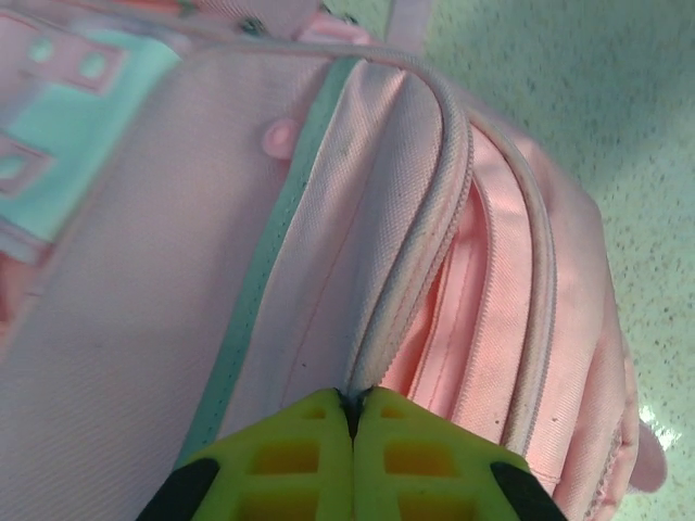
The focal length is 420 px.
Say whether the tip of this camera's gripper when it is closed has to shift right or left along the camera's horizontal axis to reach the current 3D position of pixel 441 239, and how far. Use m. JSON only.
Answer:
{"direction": "right", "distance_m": 0.023}

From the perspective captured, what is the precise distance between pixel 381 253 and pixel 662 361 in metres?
0.24

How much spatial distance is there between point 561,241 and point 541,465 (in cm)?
8.5

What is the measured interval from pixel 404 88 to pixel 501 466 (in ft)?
0.35

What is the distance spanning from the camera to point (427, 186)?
110mm

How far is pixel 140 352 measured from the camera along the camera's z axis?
152mm

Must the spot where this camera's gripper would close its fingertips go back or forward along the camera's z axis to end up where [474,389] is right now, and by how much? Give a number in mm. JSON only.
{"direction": "forward", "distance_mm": 36}

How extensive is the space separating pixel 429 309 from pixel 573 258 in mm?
73

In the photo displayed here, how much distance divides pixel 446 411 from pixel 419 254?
56mm

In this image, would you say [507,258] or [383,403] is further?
[507,258]

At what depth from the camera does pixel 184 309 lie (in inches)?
6.09

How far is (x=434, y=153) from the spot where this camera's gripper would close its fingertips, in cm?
7.0

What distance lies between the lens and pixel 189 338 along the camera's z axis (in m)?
0.15

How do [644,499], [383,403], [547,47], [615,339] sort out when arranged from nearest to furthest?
1. [383,403]
2. [615,339]
3. [644,499]
4. [547,47]

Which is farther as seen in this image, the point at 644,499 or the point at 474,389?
the point at 644,499

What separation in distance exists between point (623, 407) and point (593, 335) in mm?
37

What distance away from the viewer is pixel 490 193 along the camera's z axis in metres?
0.14

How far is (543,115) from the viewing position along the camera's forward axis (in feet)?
0.94

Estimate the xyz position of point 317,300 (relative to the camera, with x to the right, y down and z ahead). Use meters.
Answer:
(-0.008, 0.011, 0.119)

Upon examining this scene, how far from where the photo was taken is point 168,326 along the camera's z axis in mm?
154

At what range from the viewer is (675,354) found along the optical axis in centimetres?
25.1

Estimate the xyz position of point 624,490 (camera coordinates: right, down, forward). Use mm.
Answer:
(130, 107, 195)

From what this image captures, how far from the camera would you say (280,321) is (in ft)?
0.41

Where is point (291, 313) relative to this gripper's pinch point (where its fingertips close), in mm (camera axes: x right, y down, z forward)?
(-18, -19, 30)

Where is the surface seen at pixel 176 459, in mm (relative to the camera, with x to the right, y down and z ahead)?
(-57, 67, 140)

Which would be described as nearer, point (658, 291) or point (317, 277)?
point (317, 277)

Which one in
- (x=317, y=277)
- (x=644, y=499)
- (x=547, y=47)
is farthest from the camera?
(x=547, y=47)
